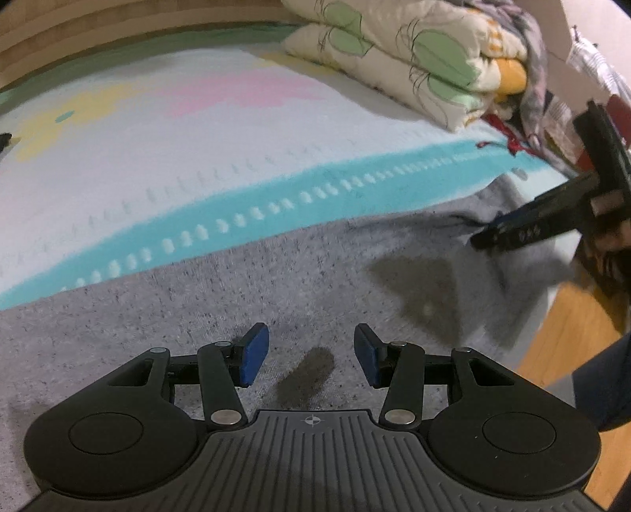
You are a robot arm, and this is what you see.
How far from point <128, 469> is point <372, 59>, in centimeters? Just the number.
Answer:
67.1
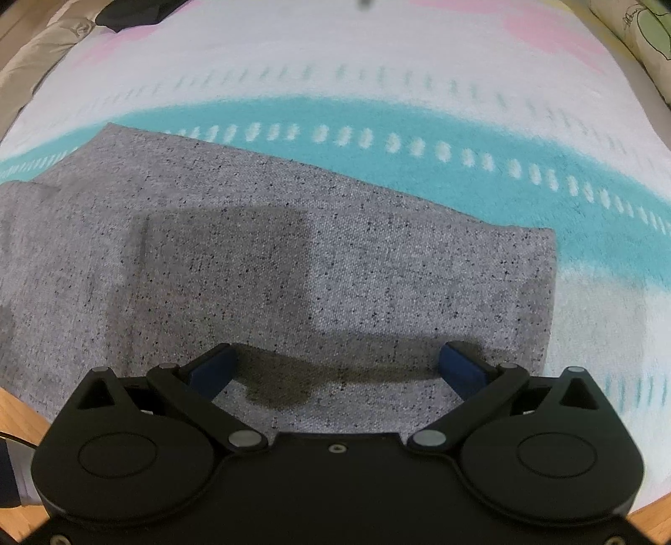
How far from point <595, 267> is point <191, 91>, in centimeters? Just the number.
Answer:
32.4
